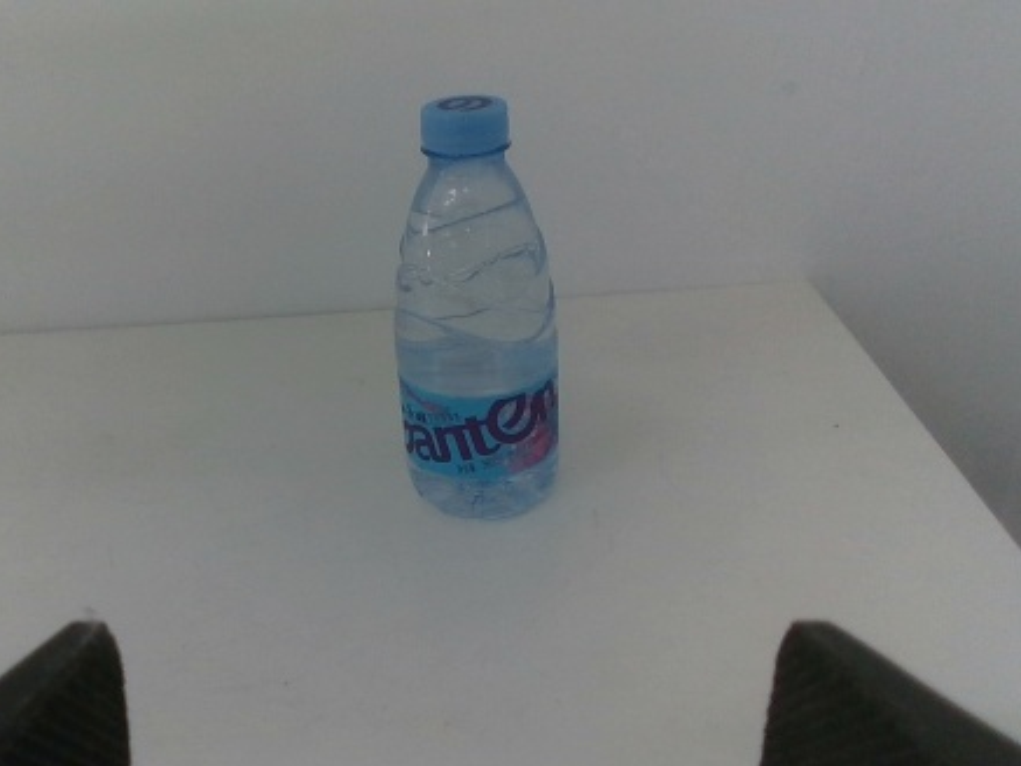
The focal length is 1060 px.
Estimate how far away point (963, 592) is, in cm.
38.5
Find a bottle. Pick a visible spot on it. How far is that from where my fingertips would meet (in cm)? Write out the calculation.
Where the fingertips would meet: at (448, 699), depth ~ 11.9 cm
Bottle: at (475, 302), depth ~ 39.2 cm
Ahead = object depth - fingertip depth = 39.2 - 11.9 = 27.3 cm
Right of the fingertips ~ 2.5 cm
Down from the fingertips ~ -7.5 cm
Straight-line distance = sqrt(ahead**2 + right**2 + down**2) = sqrt(27.3**2 + 2.5**2 + (-7.5)**2) = 28.4 cm
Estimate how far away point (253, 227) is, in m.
0.628
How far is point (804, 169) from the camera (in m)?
0.600
